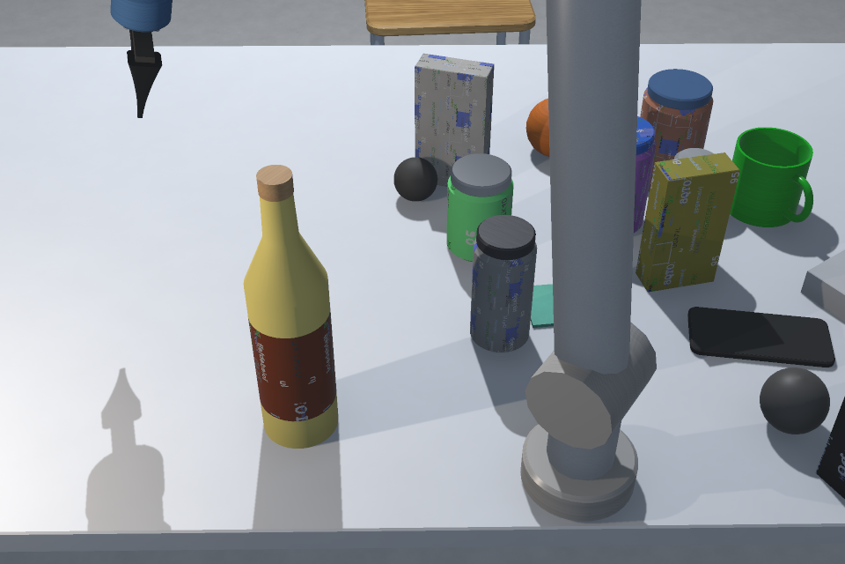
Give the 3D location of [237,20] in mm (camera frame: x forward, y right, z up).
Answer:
(3681, -655, 923)

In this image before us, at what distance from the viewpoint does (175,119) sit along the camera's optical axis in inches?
59.14

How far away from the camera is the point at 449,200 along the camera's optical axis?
1220 mm

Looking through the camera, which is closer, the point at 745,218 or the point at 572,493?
the point at 572,493

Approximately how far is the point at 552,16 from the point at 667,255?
53.4 cm

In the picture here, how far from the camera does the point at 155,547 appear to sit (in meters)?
0.970

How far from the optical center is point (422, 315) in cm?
118.1

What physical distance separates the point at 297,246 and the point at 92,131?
2.303 ft

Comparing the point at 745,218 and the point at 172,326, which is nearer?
the point at 172,326

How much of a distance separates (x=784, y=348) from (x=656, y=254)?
0.563 ft

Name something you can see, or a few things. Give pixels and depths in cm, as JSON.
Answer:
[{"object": "ball", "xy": [795, 401], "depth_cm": 100.5}, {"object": "bottle", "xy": [290, 322], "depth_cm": 92.3}]

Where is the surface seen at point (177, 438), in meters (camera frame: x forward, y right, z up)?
(1.041, -0.245, -0.156)

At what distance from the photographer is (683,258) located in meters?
1.190

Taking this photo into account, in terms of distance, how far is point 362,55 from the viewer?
165.0 cm

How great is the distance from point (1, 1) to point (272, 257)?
3375 millimetres

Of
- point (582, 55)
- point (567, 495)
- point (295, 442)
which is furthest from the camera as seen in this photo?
point (295, 442)

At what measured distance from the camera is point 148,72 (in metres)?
0.976

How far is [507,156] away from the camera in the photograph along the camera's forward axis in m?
1.430
